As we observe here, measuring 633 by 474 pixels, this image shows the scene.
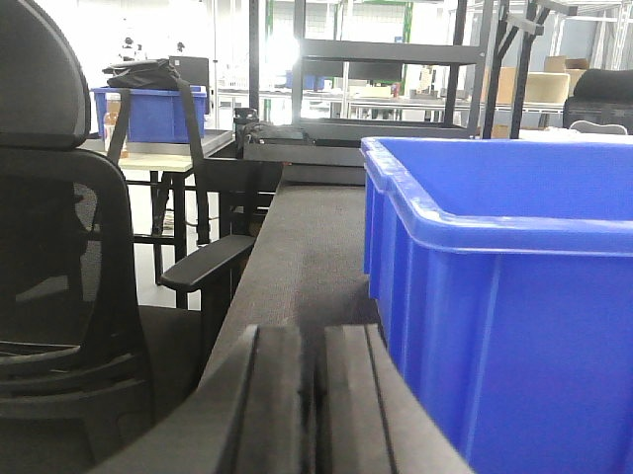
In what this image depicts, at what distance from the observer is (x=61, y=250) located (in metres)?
0.77

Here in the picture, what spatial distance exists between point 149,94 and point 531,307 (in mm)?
1461

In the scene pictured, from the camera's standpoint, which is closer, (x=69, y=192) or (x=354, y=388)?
(x=354, y=388)

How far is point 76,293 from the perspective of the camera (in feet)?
2.57

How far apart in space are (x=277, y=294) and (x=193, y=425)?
493mm

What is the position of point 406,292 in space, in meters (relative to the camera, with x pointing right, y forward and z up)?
(0.065, 0.318, -0.051)

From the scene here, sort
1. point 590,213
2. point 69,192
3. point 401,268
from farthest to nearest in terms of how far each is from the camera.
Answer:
point 69,192, point 590,213, point 401,268

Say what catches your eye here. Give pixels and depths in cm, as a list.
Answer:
- office chair [59,248]: 76.8 cm

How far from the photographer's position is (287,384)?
82 millimetres

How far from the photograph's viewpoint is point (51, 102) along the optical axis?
0.70 m

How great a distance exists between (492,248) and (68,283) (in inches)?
28.47

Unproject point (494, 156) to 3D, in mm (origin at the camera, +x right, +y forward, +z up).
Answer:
(211, 554, 66)

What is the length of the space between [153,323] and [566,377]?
104.0 cm

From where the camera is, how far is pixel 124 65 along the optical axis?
151.3 centimetres

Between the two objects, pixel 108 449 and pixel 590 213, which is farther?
pixel 108 449

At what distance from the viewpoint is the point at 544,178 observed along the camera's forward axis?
56.1 cm

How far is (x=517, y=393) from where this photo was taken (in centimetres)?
26.9

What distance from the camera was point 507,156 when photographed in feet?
1.82
